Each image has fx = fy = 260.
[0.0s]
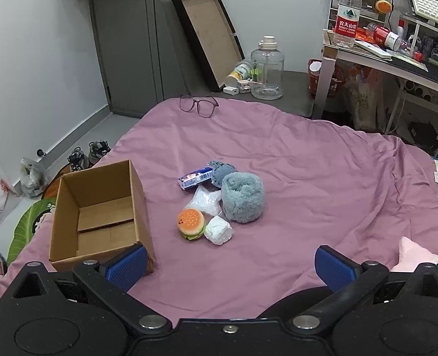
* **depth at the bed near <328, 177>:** 54.8 cm
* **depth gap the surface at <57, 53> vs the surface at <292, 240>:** 76.7 cm
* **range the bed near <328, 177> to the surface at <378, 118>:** 61.7 cm
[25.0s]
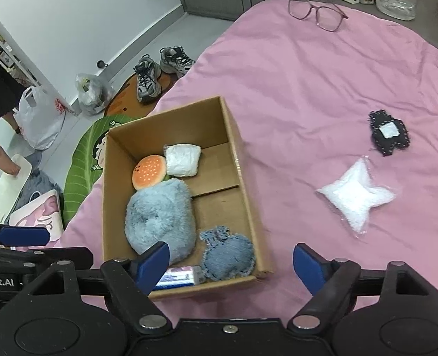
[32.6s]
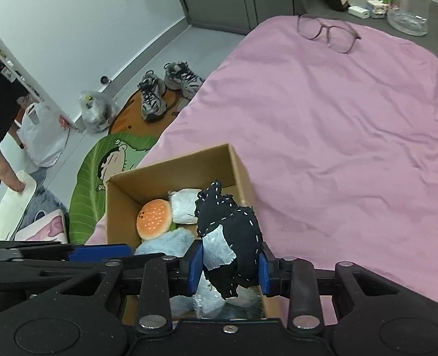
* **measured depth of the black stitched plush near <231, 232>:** 12.4 cm
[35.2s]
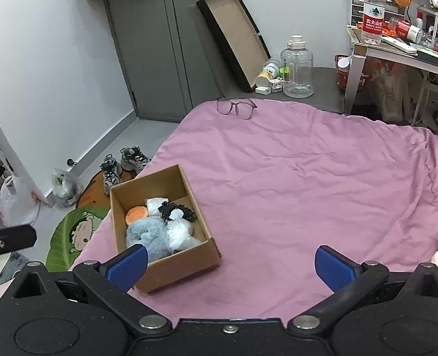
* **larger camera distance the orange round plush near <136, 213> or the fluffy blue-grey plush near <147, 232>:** the orange round plush
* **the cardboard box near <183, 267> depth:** 40.3 cm
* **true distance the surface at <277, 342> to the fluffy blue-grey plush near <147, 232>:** 42.3 cm
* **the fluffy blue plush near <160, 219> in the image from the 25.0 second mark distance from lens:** 26.8 cm
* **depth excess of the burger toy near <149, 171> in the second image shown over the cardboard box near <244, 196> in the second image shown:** 10.1 cm
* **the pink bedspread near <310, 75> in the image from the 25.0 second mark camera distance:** 39.1 cm
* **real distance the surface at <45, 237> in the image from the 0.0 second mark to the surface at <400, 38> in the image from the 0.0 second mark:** 116.9 cm
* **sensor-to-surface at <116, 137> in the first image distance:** 156.4 cm
